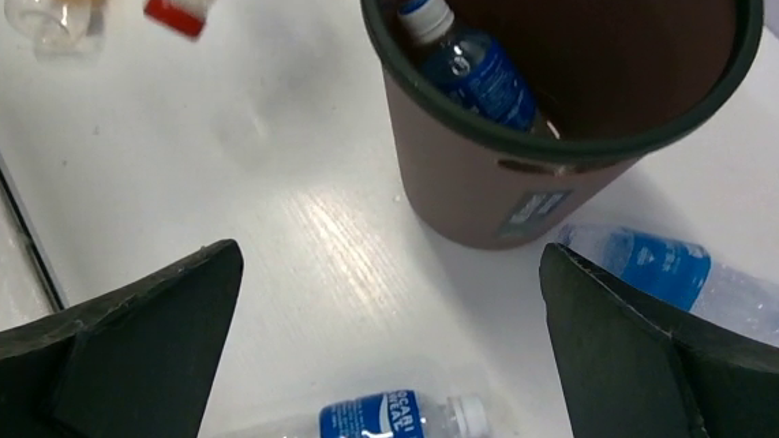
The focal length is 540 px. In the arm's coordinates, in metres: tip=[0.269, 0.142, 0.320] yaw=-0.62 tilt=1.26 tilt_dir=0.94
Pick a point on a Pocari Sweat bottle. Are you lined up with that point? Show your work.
Pocari Sweat bottle: at (674, 270)
Where the gripper would land, going straight down: (393, 352)
Error right in the picture ≈ 0.213 m
Error up in the picture ≈ 0.056 m
Picture right, in the arm's axes = (cos(yaw), sin(yaw)) = (cos(-0.62), sin(-0.62)) = (0.814, -0.581)
Picture up, in the arm's axes = (-sin(yaw), cos(yaw)) = (0.581, 0.814)
Move = error right * picture right + error up * picture up = 0.213 * (0.814, -0.581) + 0.056 * (0.581, 0.814) = (0.206, -0.078) m
Target = tip + move = (0.269, 0.142) + (0.206, -0.078) = (0.475, 0.064) m
Distance to move = sqrt(0.206^2 + (-0.078)^2) = 0.220 m
Lined up (within 0.02 m)? 0.220 >= 0.02, so no
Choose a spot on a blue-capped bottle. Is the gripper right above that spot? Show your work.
Blue-capped bottle: at (465, 63)
Where the gripper would land, going straight down: (393, 352)
Error right in the picture ≈ 0.045 m
Error up in the picture ≈ 0.166 m
Picture right, in the arm's axes = (cos(yaw), sin(yaw)) = (cos(-0.62), sin(-0.62)) = (0.814, -0.581)
Picture up, in the arm's axes = (-sin(yaw), cos(yaw)) = (0.581, 0.814)
Move = error right * picture right + error up * picture up = 0.045 * (0.814, -0.581) + 0.166 * (0.581, 0.814) = (0.133, 0.109) m
Target = tip + move = (0.269, 0.142) + (0.133, 0.109) = (0.402, 0.251) m
Distance to move = sqrt(0.133^2 + 0.109^2) = 0.172 m
Lined up (within 0.02 m)? 0.172 >= 0.02, so no
